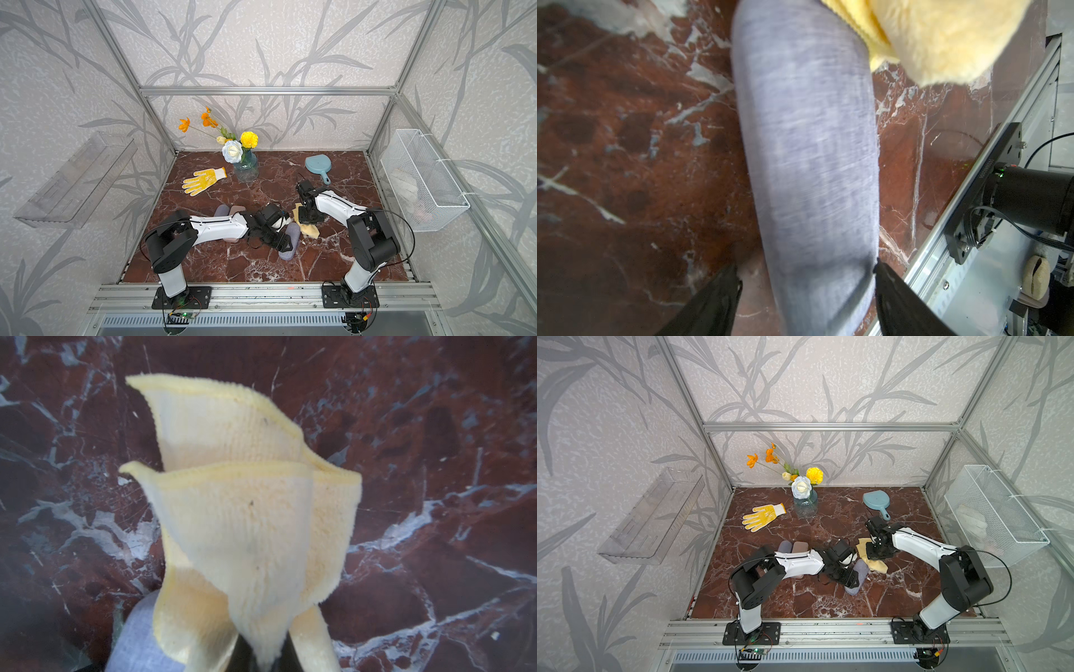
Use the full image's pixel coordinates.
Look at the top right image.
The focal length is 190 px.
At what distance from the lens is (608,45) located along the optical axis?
0.210ft

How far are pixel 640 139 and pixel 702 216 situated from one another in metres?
0.04

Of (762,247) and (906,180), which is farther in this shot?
(906,180)

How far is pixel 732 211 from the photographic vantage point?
0.09 m

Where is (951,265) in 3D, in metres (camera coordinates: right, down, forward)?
(0.186, 0.115, 0.236)

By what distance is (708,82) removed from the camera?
3.15 inches

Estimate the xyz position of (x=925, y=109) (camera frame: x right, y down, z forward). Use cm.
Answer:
(10.4, -4.6, 16.3)

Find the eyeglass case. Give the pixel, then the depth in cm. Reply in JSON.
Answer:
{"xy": [807, 146], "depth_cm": 6.6}

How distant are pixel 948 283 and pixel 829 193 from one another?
0.27 meters

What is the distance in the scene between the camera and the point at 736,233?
9.7 centimetres

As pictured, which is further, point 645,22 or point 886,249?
point 886,249

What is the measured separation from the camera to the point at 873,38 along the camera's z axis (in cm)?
7.1

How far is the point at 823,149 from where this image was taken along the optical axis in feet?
0.22

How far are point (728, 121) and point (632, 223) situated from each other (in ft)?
0.18

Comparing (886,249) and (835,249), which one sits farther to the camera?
(886,249)

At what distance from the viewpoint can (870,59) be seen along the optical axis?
0.261ft

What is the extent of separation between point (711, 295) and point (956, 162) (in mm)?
250

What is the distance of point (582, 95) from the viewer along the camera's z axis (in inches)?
2.48
